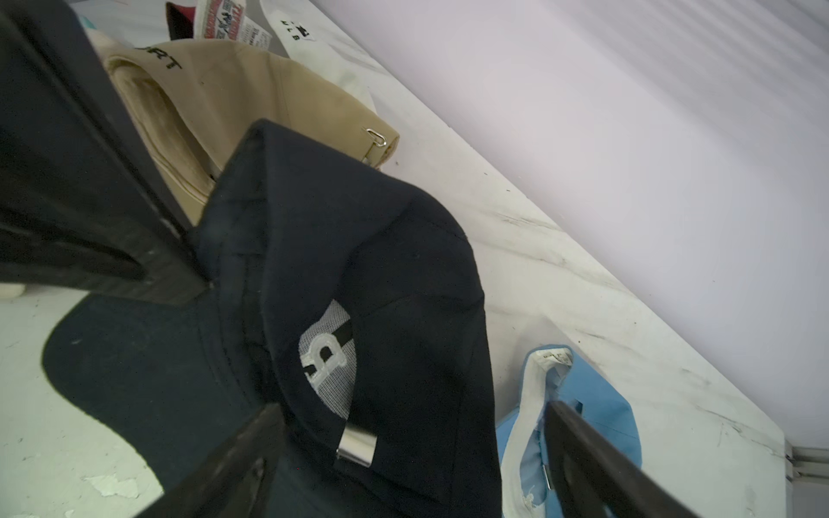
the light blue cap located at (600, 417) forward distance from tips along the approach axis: 15.1 centimetres
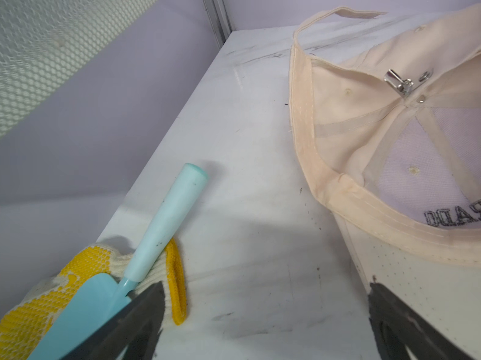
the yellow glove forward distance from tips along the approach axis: 5.0 centimetres
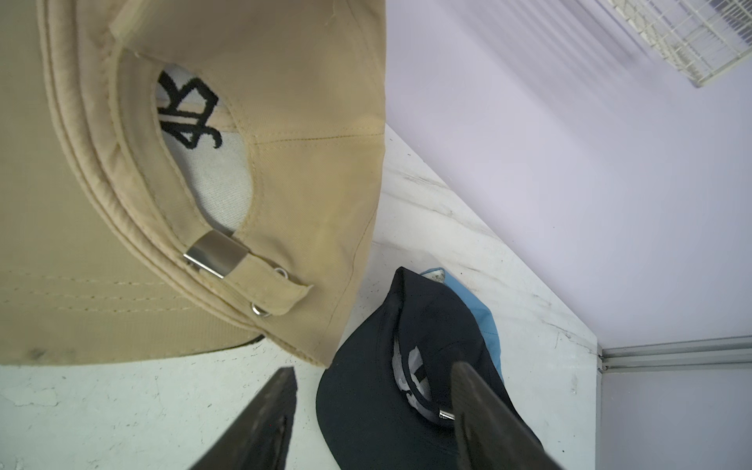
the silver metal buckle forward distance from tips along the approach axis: 4.0 centimetres
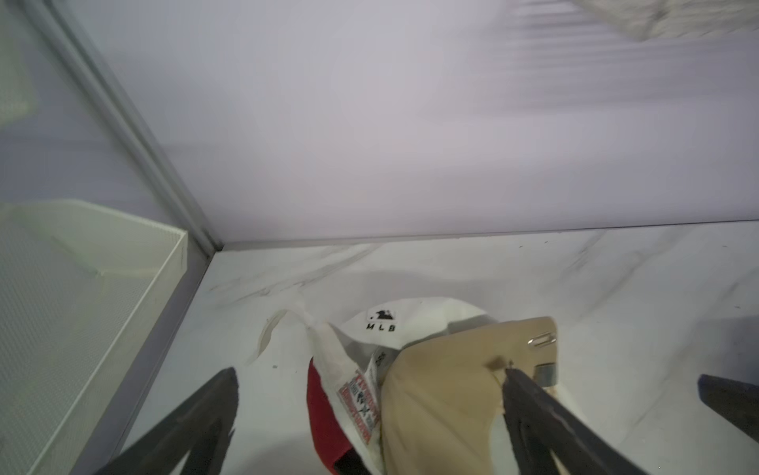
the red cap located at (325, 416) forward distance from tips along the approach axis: 5.8 centimetres
